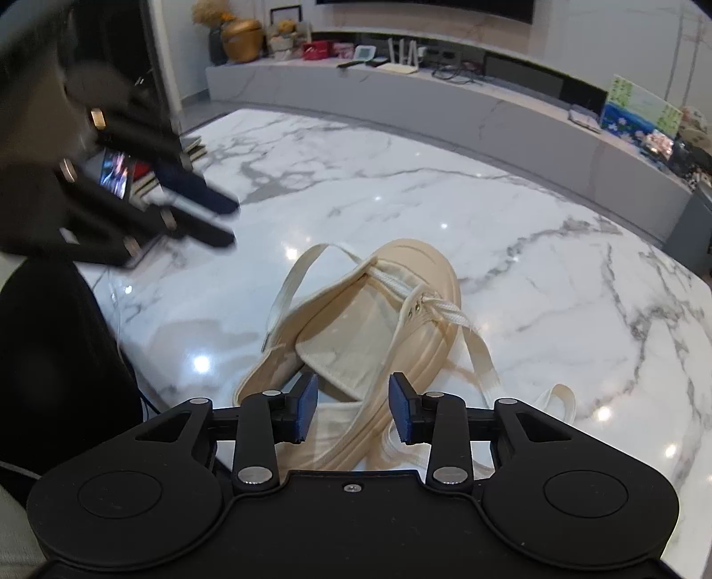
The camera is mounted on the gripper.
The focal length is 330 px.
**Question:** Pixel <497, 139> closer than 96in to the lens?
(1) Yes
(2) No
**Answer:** 1

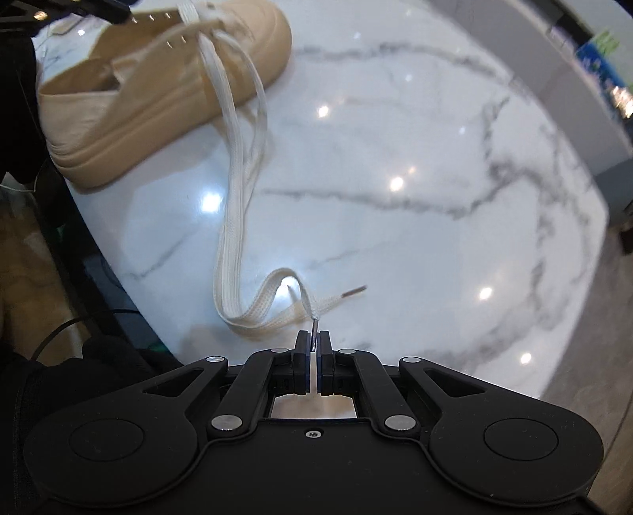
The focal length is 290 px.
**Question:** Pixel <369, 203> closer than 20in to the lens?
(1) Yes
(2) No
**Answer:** 1

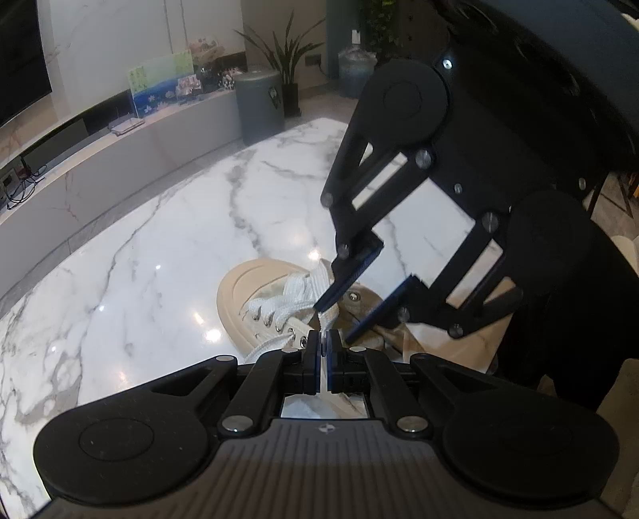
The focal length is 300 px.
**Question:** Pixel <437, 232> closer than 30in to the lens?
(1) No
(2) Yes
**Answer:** 2

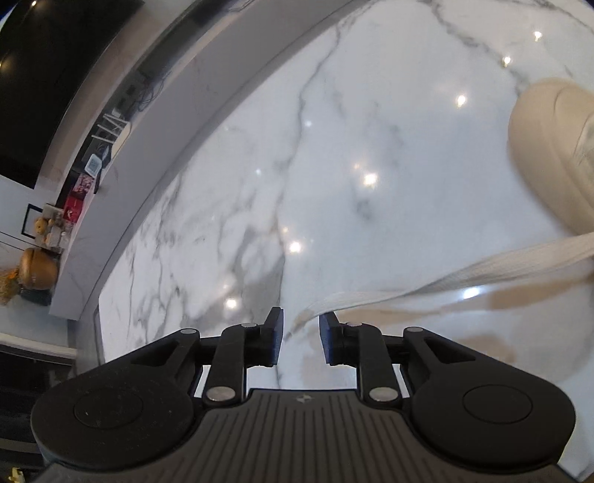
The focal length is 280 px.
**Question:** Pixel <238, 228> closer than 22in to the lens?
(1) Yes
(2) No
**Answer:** 1

